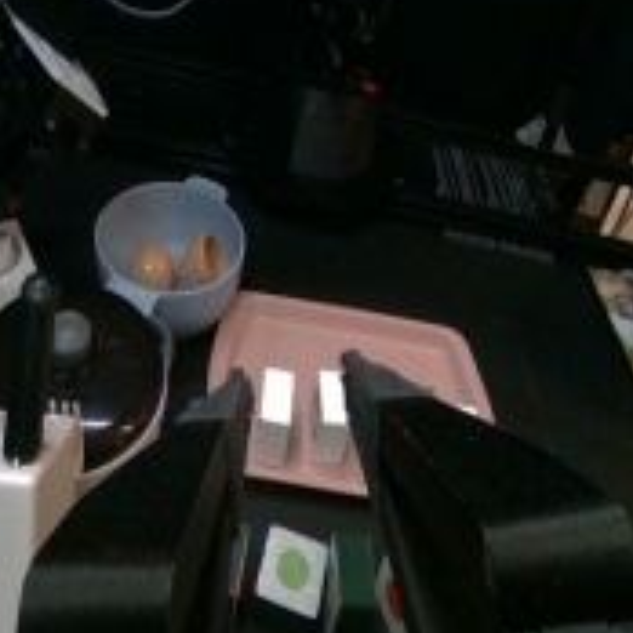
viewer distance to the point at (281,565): 33.8 cm
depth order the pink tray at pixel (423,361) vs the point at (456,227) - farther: The point at (456,227)
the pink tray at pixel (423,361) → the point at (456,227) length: 19.5 cm
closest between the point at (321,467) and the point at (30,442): The point at (30,442)
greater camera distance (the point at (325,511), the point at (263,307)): The point at (263,307)
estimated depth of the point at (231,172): 62.2 cm
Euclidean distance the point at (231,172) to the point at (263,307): 17.3 cm
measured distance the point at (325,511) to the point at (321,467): 2.3 cm
